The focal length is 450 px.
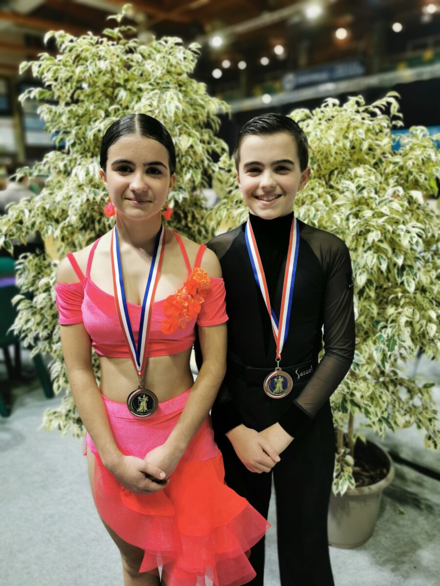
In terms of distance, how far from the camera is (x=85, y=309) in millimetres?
1154

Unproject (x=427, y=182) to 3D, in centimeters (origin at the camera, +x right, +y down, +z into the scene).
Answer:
(85, -45, 185)

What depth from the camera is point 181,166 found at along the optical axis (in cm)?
204

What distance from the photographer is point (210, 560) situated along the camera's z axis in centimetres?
119

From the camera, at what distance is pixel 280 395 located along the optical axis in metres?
1.27

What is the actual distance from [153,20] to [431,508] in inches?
306

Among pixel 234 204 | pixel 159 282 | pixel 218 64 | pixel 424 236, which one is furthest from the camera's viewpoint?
pixel 218 64

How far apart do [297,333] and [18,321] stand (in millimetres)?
1564

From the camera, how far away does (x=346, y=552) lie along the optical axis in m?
2.10

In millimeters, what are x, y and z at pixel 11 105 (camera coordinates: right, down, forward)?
(-4020, -3615, 8734)

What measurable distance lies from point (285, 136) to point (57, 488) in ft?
7.83

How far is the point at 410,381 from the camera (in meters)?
2.04

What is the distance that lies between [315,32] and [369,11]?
3.93 ft

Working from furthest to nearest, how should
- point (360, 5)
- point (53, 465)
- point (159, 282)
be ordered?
point (360, 5), point (53, 465), point (159, 282)

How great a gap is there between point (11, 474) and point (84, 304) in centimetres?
214

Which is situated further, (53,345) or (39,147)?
(39,147)

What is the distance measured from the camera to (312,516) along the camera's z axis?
53.6 inches

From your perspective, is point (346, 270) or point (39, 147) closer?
point (346, 270)

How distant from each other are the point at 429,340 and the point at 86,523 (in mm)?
1886

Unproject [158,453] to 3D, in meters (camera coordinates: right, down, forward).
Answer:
(-0.16, 0.41, 1.15)

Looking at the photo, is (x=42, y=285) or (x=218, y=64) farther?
(x=218, y=64)

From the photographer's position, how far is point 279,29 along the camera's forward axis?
897 cm

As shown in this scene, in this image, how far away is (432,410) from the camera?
1.98 metres
